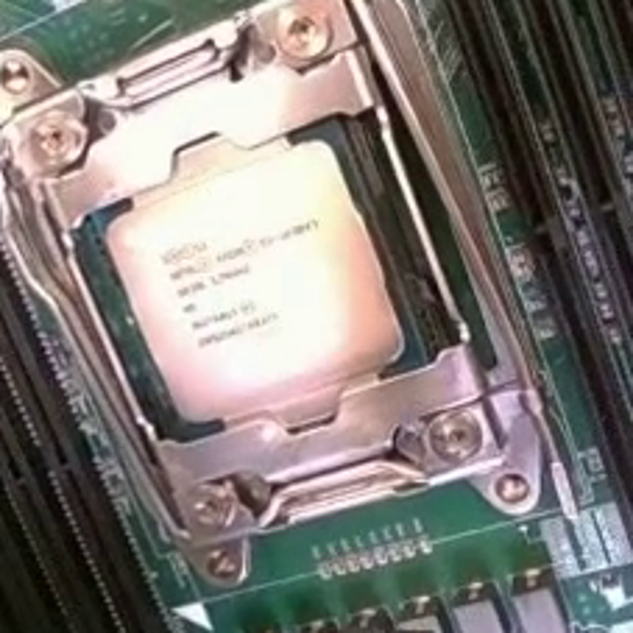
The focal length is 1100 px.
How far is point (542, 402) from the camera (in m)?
0.181
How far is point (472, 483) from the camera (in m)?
0.190
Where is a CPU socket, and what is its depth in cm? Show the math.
Location: (252, 238)
Edges: (72, 349), (477, 189)
Apparent size = sqrt((477 - 72)^2 + (349 - 189)^2) = 435 px
Physical size: about 7.7 cm
Distance from the camera = focal length * physical size / apparent size = 1100 * 7.7 / 435 = 19.5 cm
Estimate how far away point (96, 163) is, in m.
0.183
